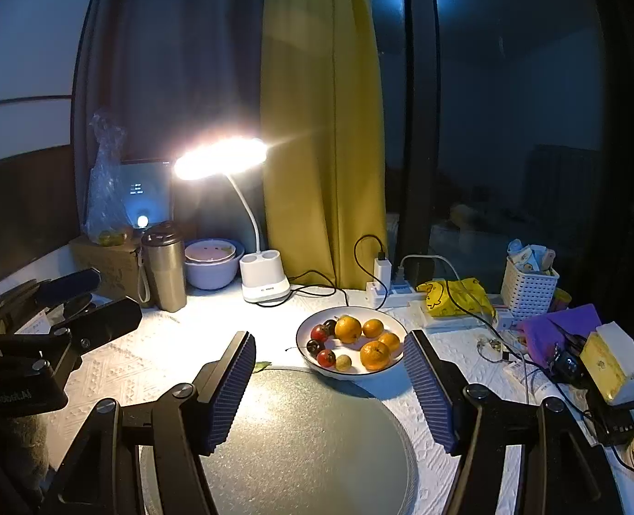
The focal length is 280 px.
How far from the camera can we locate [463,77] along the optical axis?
47.5 centimetres

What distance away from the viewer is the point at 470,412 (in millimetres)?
63

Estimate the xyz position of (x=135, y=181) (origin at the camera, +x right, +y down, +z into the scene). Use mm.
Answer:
(-445, -185, 577)

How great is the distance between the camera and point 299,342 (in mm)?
425

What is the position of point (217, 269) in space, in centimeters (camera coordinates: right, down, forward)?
(-20.8, 2.4, 57.2)

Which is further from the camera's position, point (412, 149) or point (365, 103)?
point (412, 149)

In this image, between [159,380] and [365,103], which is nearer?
[159,380]

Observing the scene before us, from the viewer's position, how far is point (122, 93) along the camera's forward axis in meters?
0.51

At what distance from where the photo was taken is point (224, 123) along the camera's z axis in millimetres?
554

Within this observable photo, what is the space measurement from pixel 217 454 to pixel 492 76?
852mm

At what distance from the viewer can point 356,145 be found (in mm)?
495

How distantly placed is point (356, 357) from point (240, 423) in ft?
0.67

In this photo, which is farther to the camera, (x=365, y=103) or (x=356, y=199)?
(x=356, y=199)

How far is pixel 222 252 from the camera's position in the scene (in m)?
0.65

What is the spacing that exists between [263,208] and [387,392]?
1.473ft

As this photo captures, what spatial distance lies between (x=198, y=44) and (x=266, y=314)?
63.2 centimetres

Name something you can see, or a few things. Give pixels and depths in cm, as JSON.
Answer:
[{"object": "white bowl", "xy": [308, 362], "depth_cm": 38.3}, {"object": "bare round mat", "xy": [311, 456], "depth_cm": 25.9}]

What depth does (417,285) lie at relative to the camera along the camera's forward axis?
0.56 metres
